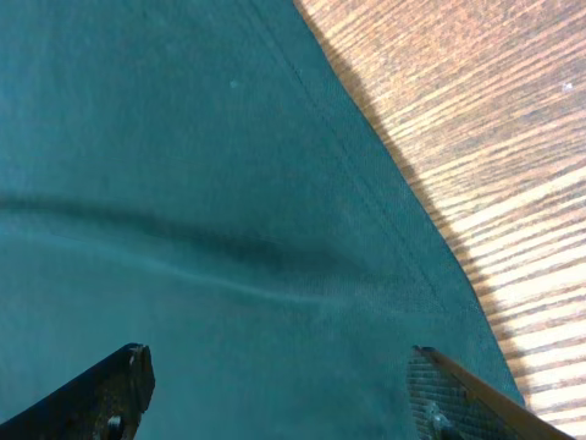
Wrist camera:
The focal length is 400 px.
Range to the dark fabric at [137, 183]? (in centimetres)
22.7

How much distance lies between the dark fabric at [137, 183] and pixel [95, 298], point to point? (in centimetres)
9.6

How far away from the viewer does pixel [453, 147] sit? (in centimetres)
15.2

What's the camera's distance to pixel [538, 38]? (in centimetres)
13.3

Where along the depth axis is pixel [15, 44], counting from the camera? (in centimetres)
25.1

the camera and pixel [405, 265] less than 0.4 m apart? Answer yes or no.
yes

